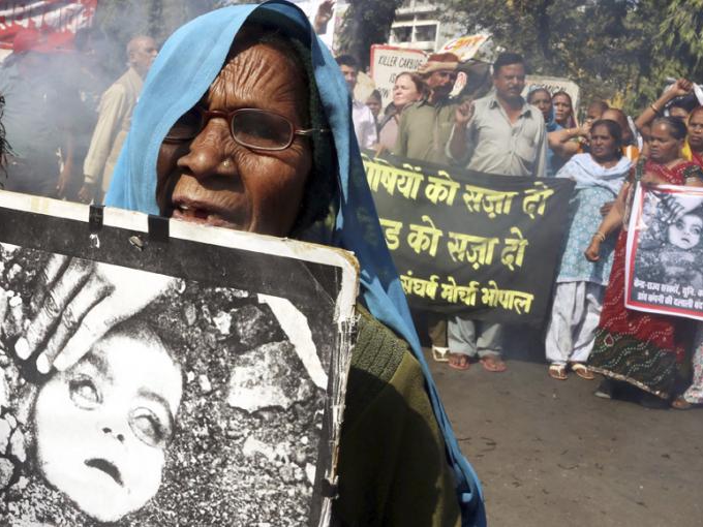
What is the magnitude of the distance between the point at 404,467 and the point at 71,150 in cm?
735

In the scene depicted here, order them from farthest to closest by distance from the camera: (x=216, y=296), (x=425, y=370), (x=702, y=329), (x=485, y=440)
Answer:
(x=702, y=329)
(x=485, y=440)
(x=425, y=370)
(x=216, y=296)

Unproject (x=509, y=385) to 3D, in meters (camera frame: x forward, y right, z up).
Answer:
(6.32, 1.29, -1.00)

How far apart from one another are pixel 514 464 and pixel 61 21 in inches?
233

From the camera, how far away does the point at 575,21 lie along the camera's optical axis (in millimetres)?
11402

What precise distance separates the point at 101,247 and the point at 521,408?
17.2 feet

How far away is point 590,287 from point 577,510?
9.15 ft

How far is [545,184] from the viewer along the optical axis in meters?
6.61

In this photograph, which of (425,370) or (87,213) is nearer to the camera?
(87,213)

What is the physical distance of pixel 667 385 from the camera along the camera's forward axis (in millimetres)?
6041

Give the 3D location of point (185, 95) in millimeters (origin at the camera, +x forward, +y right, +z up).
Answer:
(1193, -253, 256)

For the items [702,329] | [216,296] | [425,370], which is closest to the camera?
[216,296]

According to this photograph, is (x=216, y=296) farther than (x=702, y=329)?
No

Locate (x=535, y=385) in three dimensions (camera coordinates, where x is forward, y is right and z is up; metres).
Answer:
(6.37, 1.51, -1.01)

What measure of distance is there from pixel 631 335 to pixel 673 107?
79.7 inches

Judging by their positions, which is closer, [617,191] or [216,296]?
[216,296]

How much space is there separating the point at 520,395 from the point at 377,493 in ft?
17.0

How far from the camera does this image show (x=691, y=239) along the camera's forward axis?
19.7 ft

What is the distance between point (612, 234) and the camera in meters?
6.48

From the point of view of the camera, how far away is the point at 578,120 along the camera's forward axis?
26.0 ft

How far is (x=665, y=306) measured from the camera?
605 cm

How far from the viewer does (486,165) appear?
22.7 feet

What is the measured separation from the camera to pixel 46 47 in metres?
7.62
